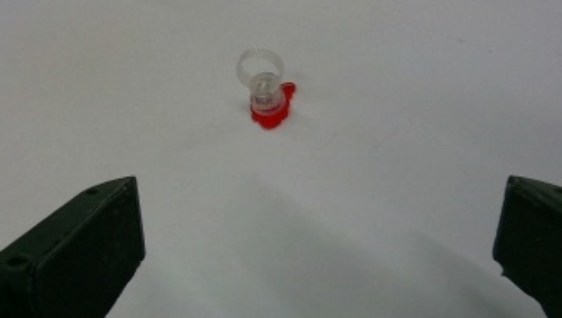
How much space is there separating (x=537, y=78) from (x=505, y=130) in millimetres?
33

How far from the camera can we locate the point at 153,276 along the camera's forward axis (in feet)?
0.44

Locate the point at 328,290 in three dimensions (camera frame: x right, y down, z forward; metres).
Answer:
(0.016, 0.043, 0.120)

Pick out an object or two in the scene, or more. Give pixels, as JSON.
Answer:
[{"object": "small toy ring", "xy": [265, 98]}]

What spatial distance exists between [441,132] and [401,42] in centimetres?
5.9

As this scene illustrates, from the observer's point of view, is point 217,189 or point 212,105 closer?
point 217,189

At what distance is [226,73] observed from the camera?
0.20 meters

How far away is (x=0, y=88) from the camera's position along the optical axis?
23.2 centimetres

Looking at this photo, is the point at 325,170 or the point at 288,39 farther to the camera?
the point at 288,39

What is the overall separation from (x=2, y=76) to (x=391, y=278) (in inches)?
10.51

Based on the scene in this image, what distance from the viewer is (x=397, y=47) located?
0.18 metres

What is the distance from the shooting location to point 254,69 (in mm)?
193

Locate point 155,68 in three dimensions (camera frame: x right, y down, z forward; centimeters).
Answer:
(-7.2, -5.2, 21.2)

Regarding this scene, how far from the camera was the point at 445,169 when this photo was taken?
0.14 meters

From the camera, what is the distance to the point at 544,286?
0.238ft

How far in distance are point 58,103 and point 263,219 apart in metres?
0.15

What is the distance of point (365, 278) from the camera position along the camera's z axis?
0.394 feet

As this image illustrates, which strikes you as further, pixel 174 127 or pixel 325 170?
pixel 174 127
